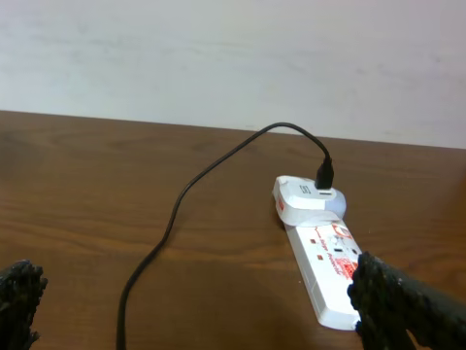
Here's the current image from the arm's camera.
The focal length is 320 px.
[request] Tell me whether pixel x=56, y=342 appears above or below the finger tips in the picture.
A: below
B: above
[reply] A: below
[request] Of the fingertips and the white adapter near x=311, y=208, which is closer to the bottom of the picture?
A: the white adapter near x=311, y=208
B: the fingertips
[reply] B: the fingertips
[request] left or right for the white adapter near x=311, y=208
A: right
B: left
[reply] A: right
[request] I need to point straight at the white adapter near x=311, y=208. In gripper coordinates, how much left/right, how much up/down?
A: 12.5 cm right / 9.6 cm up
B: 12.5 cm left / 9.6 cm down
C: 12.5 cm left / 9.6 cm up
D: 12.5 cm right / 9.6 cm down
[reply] D: 12.5 cm right / 9.6 cm down
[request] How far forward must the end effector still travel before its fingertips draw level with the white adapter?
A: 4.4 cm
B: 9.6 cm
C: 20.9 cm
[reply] C: 20.9 cm
